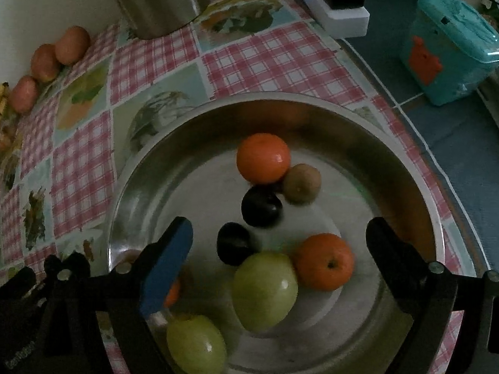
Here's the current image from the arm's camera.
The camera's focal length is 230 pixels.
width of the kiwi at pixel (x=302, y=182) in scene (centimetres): 2.6
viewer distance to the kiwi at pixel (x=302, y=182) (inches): 5.9
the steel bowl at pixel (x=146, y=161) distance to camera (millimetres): 156
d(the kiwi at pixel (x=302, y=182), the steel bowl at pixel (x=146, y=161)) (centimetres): 11.6
